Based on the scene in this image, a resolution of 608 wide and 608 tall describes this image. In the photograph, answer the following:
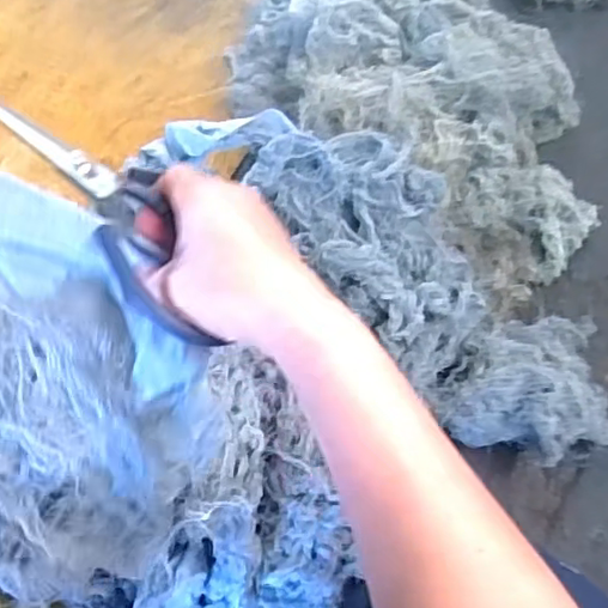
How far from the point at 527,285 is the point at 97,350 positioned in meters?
0.643

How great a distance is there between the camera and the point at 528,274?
3.069 ft

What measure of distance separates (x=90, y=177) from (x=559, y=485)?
686mm

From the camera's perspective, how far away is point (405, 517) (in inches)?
12.40

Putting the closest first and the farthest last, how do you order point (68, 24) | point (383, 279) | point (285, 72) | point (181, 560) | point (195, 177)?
point (195, 177), point (181, 560), point (383, 279), point (285, 72), point (68, 24)

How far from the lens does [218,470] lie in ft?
2.010

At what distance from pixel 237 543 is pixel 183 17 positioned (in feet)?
2.721

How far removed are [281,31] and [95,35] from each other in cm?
30.5

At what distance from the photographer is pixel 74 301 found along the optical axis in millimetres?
406

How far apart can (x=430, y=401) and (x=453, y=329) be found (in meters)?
0.093

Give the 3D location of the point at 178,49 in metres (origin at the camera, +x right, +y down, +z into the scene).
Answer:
(-0.192, -0.384, 1.111)

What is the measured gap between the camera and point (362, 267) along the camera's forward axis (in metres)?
0.772

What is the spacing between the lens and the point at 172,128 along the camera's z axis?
0.842 meters

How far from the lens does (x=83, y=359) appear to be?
16.23 inches

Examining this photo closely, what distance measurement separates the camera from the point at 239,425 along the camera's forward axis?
0.657m

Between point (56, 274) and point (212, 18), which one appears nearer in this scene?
point (56, 274)

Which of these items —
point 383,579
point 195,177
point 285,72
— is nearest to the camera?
point 383,579

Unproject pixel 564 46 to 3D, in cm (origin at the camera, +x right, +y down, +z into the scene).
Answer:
(39.4, -39.2, 117.9)

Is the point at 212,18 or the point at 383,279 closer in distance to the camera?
the point at 383,279

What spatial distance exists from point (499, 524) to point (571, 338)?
645 millimetres

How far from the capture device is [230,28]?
3.695 feet

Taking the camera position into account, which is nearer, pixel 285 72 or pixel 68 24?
pixel 285 72

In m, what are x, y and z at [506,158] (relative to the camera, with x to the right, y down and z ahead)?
(0.245, -0.176, 0.925)
